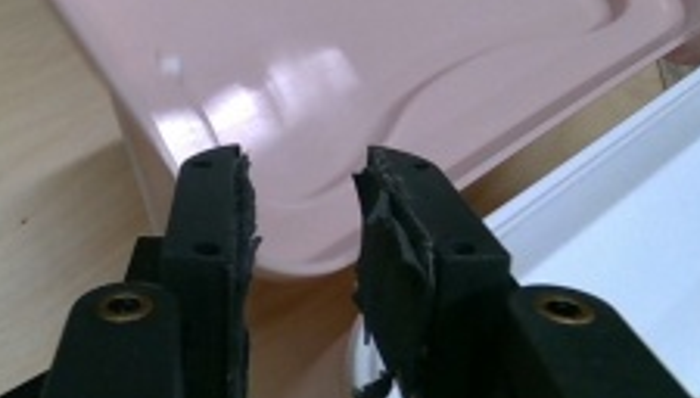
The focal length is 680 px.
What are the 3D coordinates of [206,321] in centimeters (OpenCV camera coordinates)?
(-1.7, 1.4, 7.7)

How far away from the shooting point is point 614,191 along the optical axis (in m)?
0.22

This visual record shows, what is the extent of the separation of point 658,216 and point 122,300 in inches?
7.68

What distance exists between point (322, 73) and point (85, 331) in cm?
17.9

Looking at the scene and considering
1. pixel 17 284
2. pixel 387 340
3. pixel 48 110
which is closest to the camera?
pixel 387 340

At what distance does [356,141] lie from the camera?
0.22m

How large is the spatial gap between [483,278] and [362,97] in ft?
0.52

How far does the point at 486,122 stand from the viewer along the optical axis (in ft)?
0.75

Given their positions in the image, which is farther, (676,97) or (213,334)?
(676,97)

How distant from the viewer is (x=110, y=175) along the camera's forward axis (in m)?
0.28

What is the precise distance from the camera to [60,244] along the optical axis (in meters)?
0.26

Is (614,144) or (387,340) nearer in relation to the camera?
(387,340)

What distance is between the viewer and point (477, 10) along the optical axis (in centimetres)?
26.2

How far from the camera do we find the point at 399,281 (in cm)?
9.2

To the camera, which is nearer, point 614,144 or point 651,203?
point 614,144

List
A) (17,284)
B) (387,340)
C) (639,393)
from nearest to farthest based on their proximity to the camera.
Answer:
(639,393)
(387,340)
(17,284)

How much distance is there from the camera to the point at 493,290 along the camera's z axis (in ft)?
0.27

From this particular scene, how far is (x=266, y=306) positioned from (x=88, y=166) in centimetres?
9.8

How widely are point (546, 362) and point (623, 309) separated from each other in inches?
5.89

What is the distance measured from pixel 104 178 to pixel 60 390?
23.7cm

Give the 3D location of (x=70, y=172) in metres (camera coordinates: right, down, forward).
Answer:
(-0.120, -0.011, 0.275)

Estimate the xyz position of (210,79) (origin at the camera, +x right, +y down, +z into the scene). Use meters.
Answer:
(-0.047, -0.040, 0.219)

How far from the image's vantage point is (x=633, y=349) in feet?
0.23
